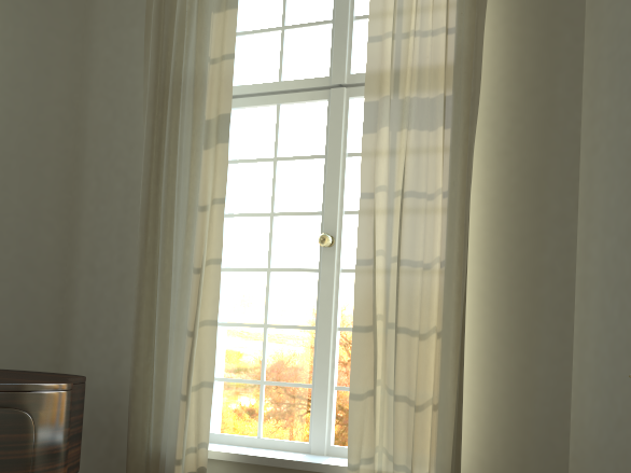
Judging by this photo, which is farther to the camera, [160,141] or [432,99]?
[160,141]

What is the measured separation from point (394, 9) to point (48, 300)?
7.77ft

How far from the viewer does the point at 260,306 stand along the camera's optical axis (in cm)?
492

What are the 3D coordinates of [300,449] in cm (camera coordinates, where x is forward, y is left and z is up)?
(468, 7, -106)

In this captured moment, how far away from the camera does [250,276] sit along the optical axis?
4972 mm

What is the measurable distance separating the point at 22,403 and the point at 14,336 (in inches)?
77.9

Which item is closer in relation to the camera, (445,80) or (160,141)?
(445,80)

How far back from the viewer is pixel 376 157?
4.24 m

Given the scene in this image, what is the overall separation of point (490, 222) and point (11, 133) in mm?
2629

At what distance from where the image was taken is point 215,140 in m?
4.57

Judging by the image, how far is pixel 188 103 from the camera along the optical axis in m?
4.70

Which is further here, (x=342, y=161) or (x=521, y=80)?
(x=342, y=161)

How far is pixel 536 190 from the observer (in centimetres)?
405

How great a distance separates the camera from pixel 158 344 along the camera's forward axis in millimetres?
4599

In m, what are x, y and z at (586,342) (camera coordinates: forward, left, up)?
(3.81, -1.07, -0.42)

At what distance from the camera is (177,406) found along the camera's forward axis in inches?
173

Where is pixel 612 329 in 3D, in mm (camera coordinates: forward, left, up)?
(3665, -1120, -352)

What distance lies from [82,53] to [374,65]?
6.12 feet

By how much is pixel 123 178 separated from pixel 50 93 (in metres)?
0.66

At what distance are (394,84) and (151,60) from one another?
1.32 meters

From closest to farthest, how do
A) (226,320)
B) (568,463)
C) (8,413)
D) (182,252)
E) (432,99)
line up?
(8,413) → (568,463) → (432,99) → (182,252) → (226,320)

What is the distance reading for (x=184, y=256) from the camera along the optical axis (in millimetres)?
4522

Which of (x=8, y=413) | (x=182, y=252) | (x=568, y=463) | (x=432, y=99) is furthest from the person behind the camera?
(x=182, y=252)
